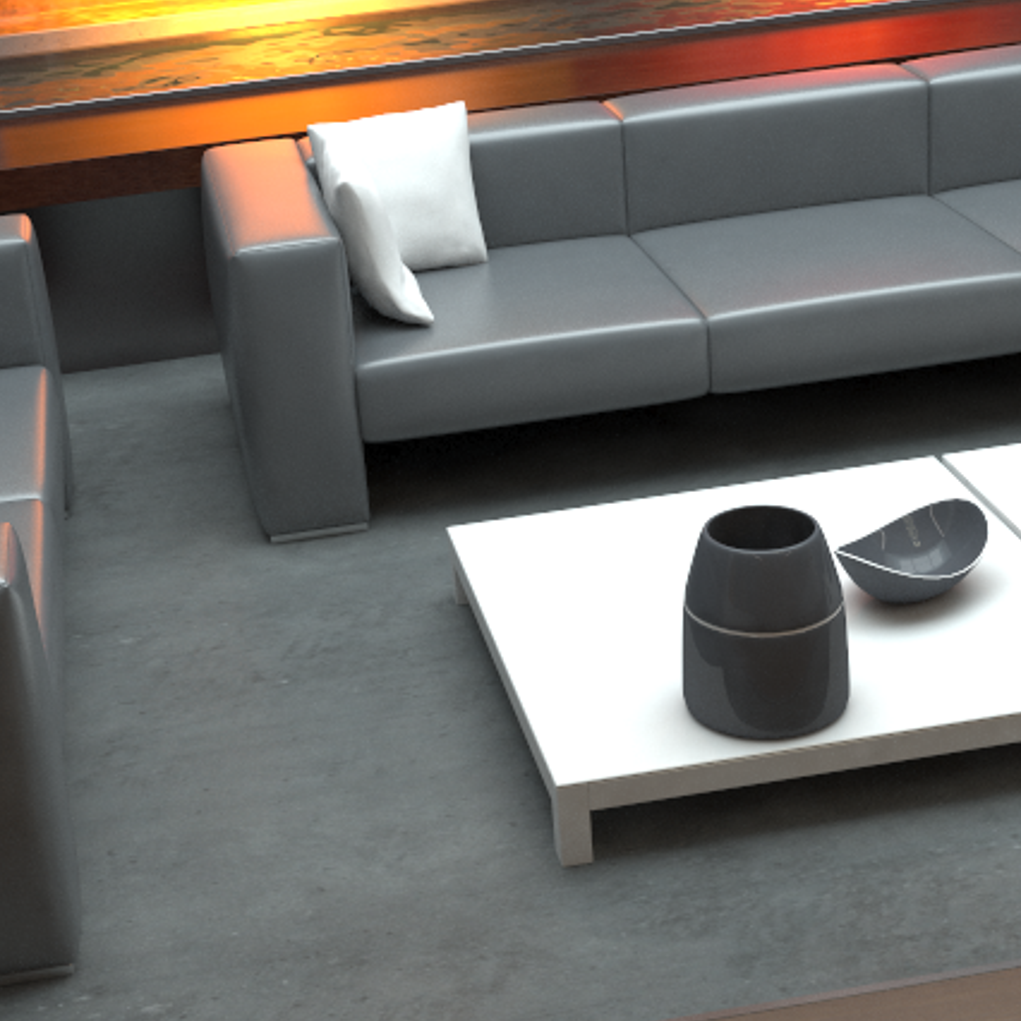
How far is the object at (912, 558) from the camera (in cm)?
372.3
